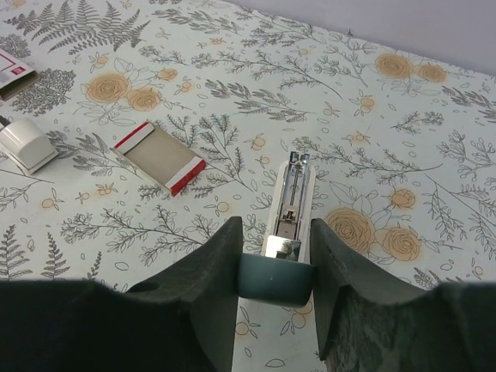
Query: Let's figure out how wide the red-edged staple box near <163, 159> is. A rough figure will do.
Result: 4 centimeters
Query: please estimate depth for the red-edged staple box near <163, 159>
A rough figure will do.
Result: 28 centimeters
